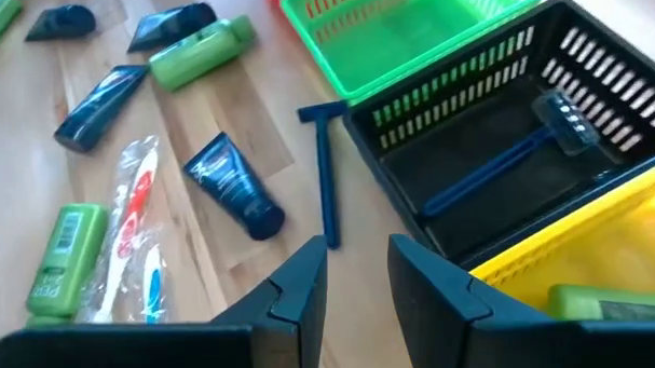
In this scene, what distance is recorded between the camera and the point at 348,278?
0.721 feet

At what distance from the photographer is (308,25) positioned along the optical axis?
0.908 ft

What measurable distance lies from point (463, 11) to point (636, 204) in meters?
0.188

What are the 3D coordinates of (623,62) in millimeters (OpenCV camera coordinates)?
(162, -67, 190)

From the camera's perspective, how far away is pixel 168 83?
0.311m

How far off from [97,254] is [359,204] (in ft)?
0.656

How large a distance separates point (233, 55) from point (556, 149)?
0.873 feet

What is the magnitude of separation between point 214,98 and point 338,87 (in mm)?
143

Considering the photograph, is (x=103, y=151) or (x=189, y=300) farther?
(x=103, y=151)

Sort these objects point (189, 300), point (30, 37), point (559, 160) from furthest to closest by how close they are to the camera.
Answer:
1. point (30, 37)
2. point (189, 300)
3. point (559, 160)

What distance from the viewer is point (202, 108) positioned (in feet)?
1.006

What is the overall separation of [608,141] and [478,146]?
0.246 ft

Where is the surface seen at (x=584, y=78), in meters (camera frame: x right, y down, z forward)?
(0.158, -0.065, 0.213)

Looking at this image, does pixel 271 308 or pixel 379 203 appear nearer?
pixel 271 308

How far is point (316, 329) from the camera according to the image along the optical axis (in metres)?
0.079

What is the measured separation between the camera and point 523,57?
23.2cm

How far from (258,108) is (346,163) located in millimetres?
95

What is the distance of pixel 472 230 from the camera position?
214mm

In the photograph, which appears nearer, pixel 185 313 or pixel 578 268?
pixel 578 268

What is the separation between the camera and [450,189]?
0.220 metres

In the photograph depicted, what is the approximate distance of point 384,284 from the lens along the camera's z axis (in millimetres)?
214

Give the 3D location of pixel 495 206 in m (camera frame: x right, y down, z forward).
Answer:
(0.104, 0.014, 0.216)

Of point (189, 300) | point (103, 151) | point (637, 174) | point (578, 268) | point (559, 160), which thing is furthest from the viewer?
point (103, 151)
